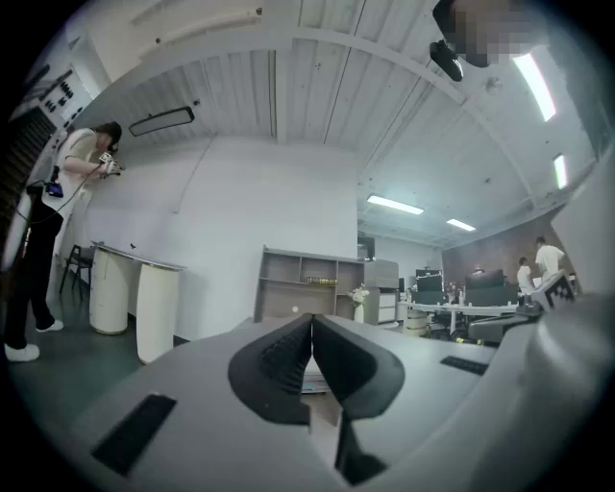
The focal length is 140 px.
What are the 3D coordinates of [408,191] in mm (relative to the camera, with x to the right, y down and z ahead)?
(1967, -1083, 2467)

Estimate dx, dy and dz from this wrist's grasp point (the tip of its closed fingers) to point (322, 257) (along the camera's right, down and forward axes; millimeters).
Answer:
(94, 38, 1073)

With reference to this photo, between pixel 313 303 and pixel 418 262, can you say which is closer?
pixel 313 303

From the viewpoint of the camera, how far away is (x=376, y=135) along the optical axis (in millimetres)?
1546

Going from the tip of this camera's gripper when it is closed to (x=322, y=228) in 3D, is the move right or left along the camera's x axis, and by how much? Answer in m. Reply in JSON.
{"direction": "right", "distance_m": 0.113}

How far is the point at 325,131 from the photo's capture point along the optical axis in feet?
5.205

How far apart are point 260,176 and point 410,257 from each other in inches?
191.29

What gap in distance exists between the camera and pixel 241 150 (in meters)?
1.519

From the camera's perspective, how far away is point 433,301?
2096mm

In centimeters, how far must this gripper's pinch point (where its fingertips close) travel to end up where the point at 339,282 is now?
122.7

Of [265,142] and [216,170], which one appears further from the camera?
[265,142]

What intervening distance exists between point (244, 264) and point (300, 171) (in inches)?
45.94

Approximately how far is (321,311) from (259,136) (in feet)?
7.271

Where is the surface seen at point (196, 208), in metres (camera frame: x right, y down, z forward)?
(-1.176, -0.395, 1.257)

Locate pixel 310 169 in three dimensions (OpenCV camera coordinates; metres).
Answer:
(0.010, -0.892, 1.575)

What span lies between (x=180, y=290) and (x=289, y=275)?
3.442 ft

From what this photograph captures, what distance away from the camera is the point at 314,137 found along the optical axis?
169.8 cm

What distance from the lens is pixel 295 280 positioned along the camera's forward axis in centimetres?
123.0

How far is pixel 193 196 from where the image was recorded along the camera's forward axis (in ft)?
4.205

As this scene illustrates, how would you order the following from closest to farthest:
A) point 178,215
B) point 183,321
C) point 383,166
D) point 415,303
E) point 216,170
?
1. point 183,321
2. point 178,215
3. point 216,170
4. point 383,166
5. point 415,303

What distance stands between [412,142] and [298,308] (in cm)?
250.5

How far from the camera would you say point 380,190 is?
2587mm

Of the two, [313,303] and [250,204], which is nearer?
[313,303]

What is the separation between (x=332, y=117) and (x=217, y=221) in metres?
1.760

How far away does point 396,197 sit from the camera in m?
2.705

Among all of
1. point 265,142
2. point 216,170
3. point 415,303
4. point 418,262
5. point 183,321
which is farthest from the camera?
point 418,262

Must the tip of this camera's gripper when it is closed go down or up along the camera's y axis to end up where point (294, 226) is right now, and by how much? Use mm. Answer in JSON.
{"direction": "up", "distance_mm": 241}
